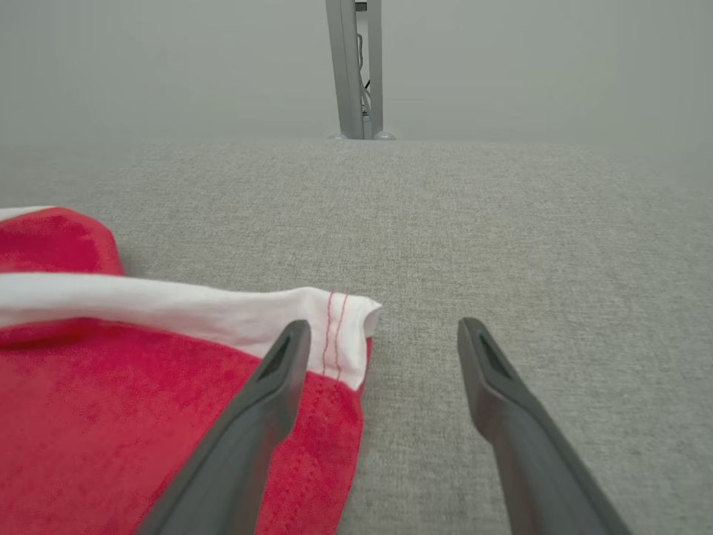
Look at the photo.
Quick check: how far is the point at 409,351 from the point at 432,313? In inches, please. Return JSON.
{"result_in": 0.9}
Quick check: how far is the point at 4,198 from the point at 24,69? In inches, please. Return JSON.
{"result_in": 19.7}
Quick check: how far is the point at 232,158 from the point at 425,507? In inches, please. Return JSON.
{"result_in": 10.1}
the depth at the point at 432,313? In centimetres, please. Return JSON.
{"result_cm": 15.3}
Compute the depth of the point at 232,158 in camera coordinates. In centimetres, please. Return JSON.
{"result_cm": 27.8}
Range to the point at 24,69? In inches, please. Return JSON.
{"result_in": 22.9}
